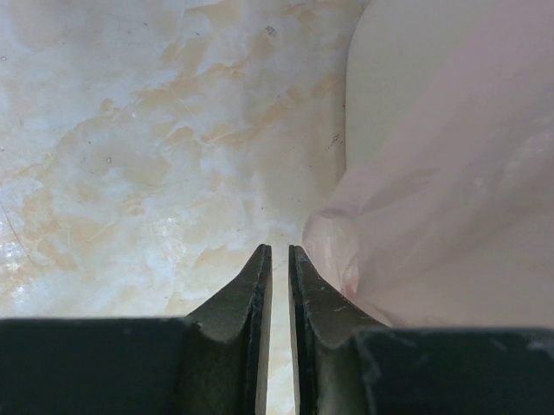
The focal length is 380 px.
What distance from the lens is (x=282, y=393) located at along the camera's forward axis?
27.1cm

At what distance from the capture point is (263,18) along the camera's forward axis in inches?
7.25

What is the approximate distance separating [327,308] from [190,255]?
0.134 m

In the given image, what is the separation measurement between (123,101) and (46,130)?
0.119 feet

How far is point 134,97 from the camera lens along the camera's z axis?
0.176m

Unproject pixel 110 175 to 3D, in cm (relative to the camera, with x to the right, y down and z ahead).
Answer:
(-8.2, -1.6, 18.4)

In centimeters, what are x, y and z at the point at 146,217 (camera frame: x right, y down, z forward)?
(-6.9, 0.5, 19.7)

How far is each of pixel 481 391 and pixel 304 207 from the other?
0.196 metres

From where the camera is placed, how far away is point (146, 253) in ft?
0.666

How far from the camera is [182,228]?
0.673 feet

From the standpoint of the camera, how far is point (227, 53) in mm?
184

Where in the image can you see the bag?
(495, 173)

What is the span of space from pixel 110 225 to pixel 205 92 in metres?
0.083

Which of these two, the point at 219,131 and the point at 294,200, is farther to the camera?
the point at 294,200

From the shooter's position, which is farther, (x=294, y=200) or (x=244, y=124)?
(x=294, y=200)

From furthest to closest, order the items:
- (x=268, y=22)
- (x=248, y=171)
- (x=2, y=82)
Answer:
(x=248, y=171)
(x=268, y=22)
(x=2, y=82)

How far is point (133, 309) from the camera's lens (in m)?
0.211

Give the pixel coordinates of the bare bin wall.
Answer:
(374, 95)

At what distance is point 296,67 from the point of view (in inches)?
7.78
